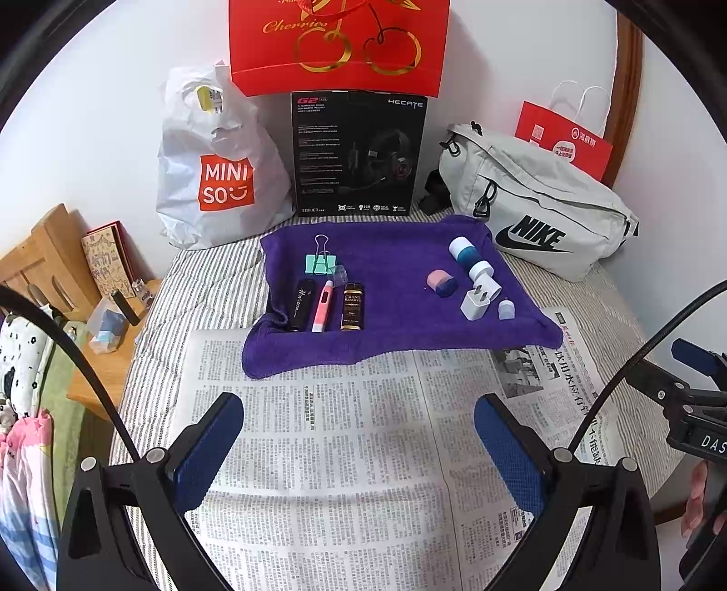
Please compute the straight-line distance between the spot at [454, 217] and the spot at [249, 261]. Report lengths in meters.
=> It's about 0.349m.
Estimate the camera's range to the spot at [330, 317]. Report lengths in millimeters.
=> 337mm or so.
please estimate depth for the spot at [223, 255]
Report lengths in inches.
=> Around 16.4in.
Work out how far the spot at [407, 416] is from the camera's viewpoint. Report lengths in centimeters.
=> That's 26.5cm.
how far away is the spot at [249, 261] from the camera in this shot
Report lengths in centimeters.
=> Estimated at 40.8cm.
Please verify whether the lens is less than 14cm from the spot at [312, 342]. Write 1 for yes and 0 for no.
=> 0
